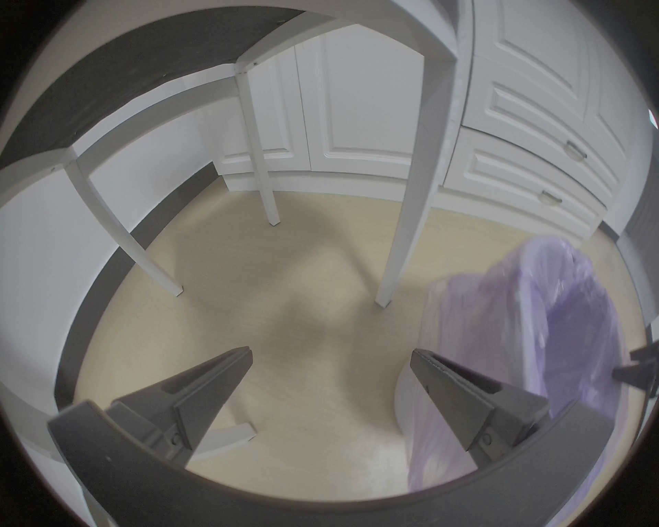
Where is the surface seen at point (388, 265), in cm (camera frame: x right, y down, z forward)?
(8.4, 0.1, 24.3)

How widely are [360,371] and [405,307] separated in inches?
5.77

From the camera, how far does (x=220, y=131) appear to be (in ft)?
1.447

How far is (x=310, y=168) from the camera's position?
0.513 m

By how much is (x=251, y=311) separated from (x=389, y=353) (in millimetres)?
275

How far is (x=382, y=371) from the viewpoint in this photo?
0.844ft

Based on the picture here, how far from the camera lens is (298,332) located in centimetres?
30.9

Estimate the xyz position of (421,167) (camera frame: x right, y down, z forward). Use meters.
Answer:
(0.079, -0.082, 0.129)

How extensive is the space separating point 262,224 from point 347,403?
49.3cm

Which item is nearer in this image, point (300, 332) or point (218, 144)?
point (300, 332)

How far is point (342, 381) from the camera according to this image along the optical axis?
0.254 metres

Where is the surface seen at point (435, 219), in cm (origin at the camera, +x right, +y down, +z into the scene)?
(32.3, -13.9, 48.0)

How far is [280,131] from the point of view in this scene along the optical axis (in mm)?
430

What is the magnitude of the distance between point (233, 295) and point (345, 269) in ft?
0.849

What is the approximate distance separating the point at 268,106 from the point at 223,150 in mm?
249

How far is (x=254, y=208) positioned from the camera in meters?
0.571

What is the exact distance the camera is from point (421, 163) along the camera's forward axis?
127 mm

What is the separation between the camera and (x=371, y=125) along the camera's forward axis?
371mm

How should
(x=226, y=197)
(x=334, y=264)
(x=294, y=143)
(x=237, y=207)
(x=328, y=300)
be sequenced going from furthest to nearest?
(x=226, y=197) > (x=237, y=207) > (x=294, y=143) > (x=334, y=264) > (x=328, y=300)

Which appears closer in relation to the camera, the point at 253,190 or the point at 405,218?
the point at 405,218

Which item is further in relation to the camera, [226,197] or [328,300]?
[226,197]

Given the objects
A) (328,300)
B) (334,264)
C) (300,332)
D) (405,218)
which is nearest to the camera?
(405,218)

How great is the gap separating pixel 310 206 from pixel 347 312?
1.206 feet
